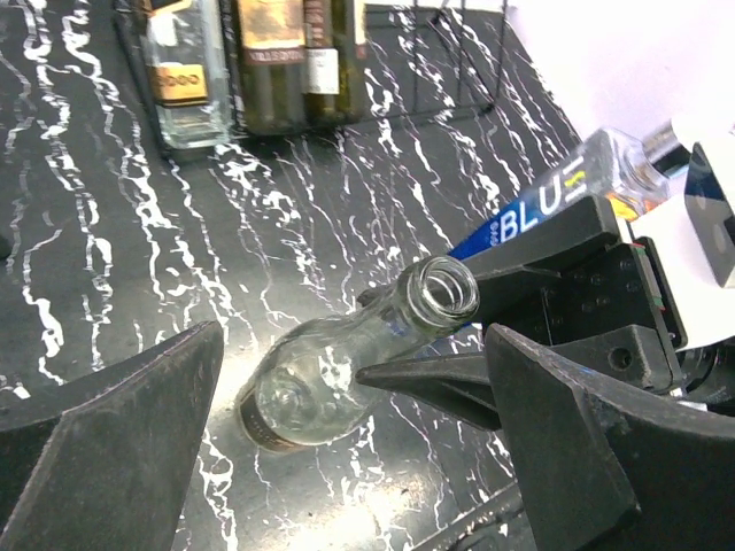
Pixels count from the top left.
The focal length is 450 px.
how far behind the blue-labelled bottle located at <551, 201>, depth-wise, is point <253, 455>? Use millimetres.
approximately 67 millimeters
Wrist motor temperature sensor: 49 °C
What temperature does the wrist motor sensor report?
The wrist motor sensor reports 49 °C.
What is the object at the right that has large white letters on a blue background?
It is a bottle with a blue label.
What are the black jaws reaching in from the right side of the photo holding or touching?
They are gripping a clear glass bottle.
What distance separates point <164, 520> from the blue-labelled bottle located at <551, 201>? Use millimetres.
approximately 319 millimeters
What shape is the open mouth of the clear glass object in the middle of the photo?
Round, like a ring
